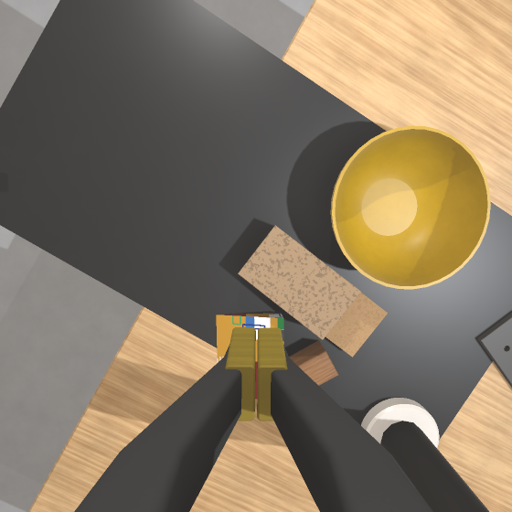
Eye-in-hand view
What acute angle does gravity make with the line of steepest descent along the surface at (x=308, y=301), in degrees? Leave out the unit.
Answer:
79
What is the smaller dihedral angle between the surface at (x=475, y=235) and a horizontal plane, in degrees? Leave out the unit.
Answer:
80
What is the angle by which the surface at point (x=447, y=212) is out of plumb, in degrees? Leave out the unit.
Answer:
39
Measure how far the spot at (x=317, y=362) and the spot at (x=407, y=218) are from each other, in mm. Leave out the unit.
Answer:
187
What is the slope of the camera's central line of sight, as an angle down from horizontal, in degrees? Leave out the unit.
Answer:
81
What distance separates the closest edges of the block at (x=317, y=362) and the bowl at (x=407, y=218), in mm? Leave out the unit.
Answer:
93
